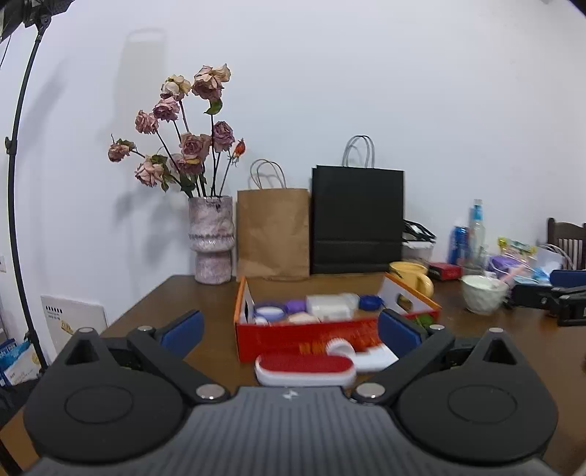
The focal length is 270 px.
**the depth at the red-and-white lint brush at 306,370?**
32.4 cm.

**Estimate how far from the lens the red cardboard box at 307,337 is.**
37.5 cm.

**How far back from the point at 353,442 is the point at 225,62 along the optical axis?**
69.0 cm.

**Depth reading at the point at 509,173?**
80.8 cm.

**how far away is the red-and-white lint brush at 306,370 from the red cardboard box at 307,337**
5.9 cm.

**How much distance separates the camera from the point at 85,84?**
70.9 cm.

**please estimate depth for the point at 490,265**
66.3 cm.

**Distance of the point at 292,135 from the lens?**
78.3 cm.

